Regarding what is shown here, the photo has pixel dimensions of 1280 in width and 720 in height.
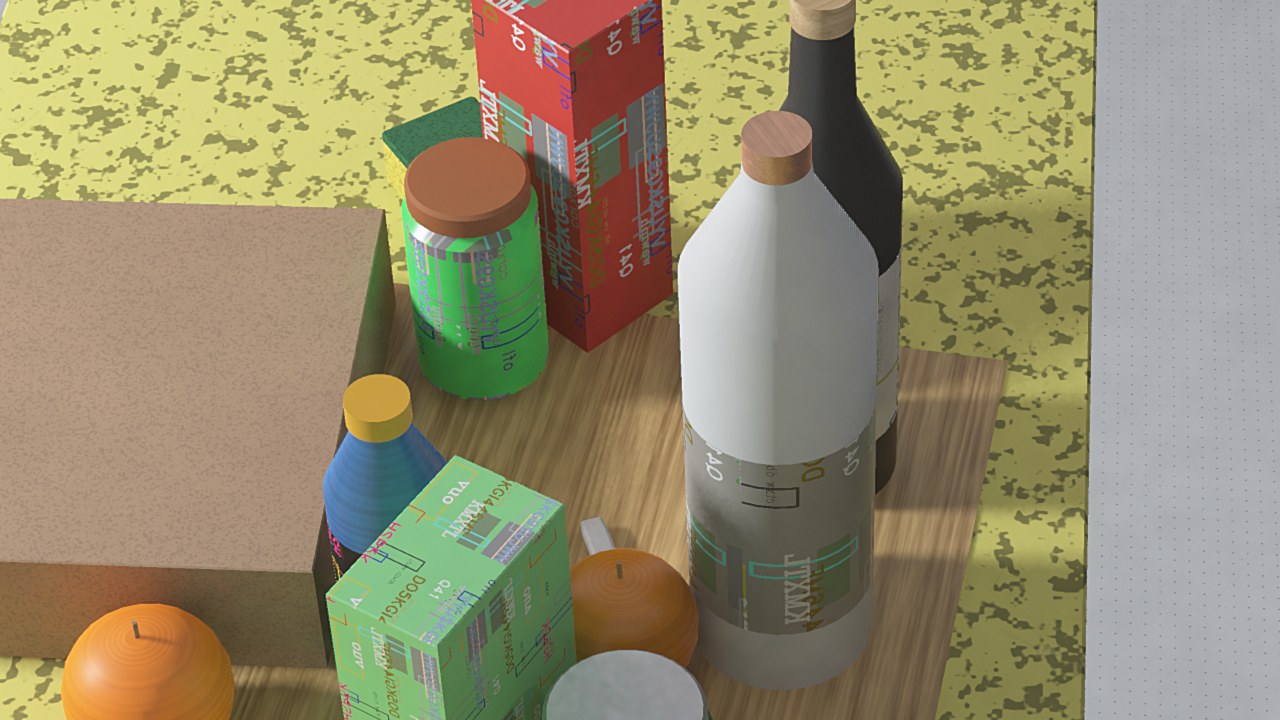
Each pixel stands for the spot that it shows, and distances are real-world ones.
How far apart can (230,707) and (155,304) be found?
9.57 inches

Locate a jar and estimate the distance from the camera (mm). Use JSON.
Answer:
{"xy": [475, 268], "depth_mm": 1706}

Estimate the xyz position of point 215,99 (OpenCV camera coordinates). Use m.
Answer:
(-0.243, -0.149, 1.962)

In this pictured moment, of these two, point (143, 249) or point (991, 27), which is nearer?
point (143, 249)

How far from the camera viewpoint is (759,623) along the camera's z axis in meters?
1.602

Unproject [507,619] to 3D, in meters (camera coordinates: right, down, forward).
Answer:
(-0.058, 0.113, 1.495)

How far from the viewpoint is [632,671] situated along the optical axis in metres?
1.520

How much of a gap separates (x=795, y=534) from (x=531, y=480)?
22.0cm

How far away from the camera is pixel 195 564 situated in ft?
5.279

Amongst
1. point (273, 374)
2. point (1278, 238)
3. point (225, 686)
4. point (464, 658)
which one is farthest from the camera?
point (1278, 238)

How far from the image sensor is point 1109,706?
9.068 ft

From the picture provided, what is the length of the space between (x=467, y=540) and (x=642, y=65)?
32.3 centimetres

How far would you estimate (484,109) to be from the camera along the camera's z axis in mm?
1747

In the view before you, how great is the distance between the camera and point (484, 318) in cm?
173.1

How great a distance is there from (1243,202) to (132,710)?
183.6cm

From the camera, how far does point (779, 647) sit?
1612mm

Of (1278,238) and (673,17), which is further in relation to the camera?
(1278,238)

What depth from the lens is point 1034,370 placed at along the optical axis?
1.783 metres
